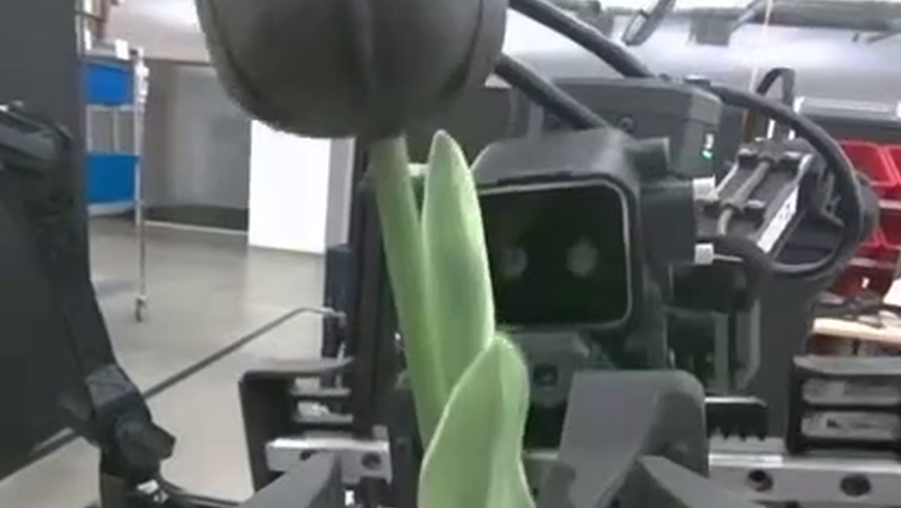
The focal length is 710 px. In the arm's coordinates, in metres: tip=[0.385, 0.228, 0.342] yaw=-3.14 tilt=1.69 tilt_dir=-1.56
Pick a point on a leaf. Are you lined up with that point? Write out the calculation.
Leaf: pixel (475, 506)
Going straight down, the gripper lands at: (487, 479)
Offset right in the image: about -0.003 m
Offset up in the image: about -0.011 m
Image right, in the arm's axes = (cos(yaw), sin(yaw)) = (cos(-3.14), sin(-3.14)) = (-1.000, -0.002)
Image up, in the arm's axes = (-sin(yaw), cos(yaw)) = (0.002, -1.000)
Move = offset right * image right + offset up * image up = -0.003 * (-1.000, -0.002) + (-0.011) * (0.002, -1.000) = (0.003, 0.011) m
Target = tip + move = (0.385, 0.228) + (0.003, 0.011) = (0.388, 0.239) m
Distance to move = sqrt(0.003^2 + 0.011^2) = 0.011 m
Lined up (within 0.02 m)? 0.011 < 0.02, so yes
